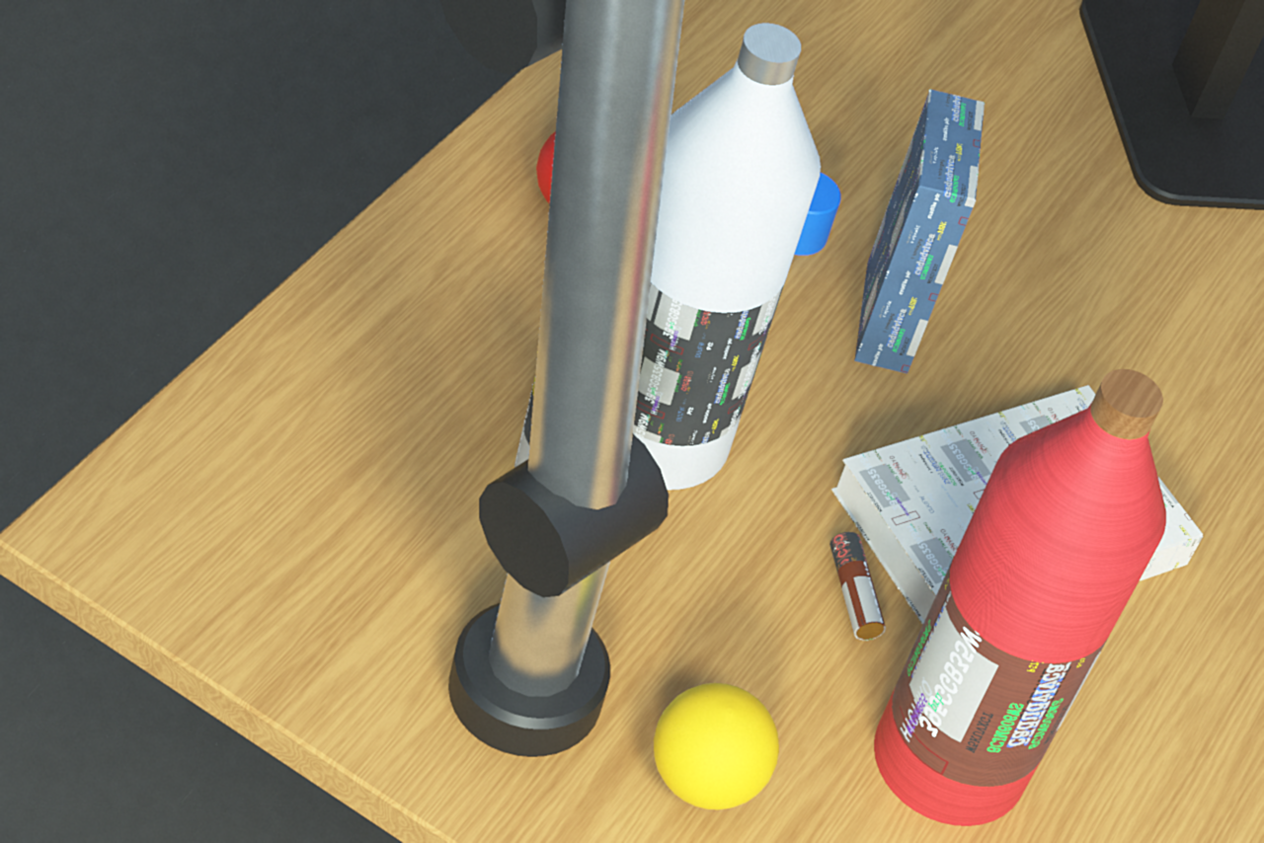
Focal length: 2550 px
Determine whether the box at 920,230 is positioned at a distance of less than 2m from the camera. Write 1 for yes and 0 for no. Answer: 1
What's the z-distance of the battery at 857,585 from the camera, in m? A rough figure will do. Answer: 1.5m
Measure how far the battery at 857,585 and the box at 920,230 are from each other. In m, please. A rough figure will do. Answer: 0.2m
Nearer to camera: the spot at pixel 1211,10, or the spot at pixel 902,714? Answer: the spot at pixel 902,714
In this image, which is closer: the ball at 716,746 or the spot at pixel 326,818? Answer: the ball at 716,746
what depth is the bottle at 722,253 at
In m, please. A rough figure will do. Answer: 1.4m
